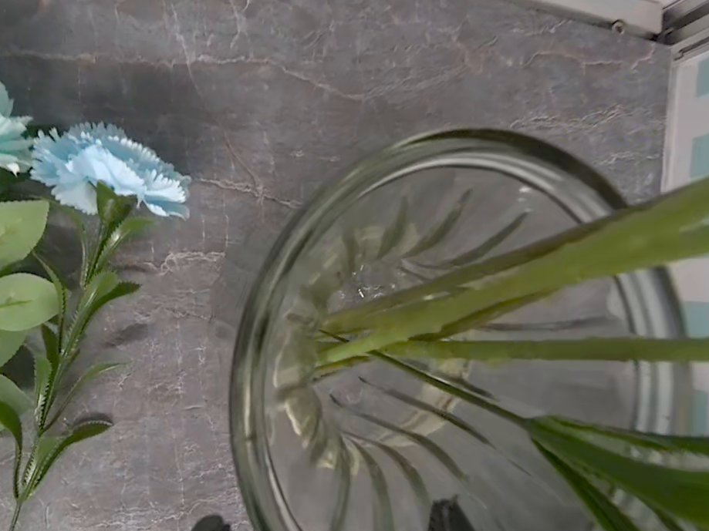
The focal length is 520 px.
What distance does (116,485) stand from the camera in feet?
0.926

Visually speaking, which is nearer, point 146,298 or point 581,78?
point 146,298

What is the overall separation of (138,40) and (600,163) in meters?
0.319

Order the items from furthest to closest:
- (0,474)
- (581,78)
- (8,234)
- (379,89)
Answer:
(581,78) → (379,89) → (0,474) → (8,234)

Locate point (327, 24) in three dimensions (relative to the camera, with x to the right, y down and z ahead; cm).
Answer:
(-1.8, -14.1, 32.2)

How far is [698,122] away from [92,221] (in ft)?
1.424

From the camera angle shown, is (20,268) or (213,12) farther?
(213,12)

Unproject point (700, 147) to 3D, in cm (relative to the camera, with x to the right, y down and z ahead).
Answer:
(25.8, -8.3, 40.7)

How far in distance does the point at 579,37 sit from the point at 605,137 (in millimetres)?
69

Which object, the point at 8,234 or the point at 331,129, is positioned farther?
the point at 331,129

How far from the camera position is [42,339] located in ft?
0.895

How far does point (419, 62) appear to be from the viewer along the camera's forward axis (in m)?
0.342

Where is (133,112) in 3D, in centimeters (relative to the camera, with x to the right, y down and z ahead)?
(-12.7, -8.1, 28.7)

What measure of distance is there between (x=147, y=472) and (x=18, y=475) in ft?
0.214

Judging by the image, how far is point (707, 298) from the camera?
0.394m

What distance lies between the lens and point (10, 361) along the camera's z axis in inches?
10.62

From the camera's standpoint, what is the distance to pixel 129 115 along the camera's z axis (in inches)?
11.28

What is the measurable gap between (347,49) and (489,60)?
0.101 metres

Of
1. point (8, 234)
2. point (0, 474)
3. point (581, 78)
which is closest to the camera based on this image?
point (8, 234)

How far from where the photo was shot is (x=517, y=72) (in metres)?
0.365

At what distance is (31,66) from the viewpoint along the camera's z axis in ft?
0.891

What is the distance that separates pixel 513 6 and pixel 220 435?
32.9cm

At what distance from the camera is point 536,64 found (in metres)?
0.369
